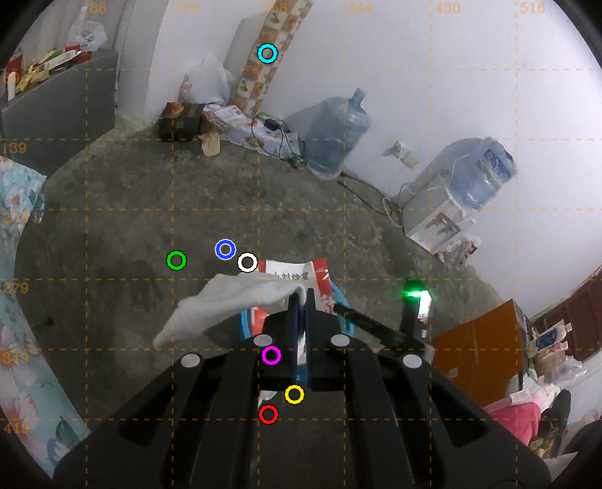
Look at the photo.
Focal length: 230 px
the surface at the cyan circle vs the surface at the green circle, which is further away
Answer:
the surface at the cyan circle
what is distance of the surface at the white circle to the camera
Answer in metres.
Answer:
around 0.684 m
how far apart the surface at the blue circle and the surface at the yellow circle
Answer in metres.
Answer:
around 0.460 m
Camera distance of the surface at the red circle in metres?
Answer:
around 0.455 m
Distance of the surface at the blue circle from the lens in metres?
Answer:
around 0.674 m
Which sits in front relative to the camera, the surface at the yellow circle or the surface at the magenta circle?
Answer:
the surface at the magenta circle
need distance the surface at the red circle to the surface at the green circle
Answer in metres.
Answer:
around 0.480 m
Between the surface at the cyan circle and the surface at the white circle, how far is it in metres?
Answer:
around 0.933 m
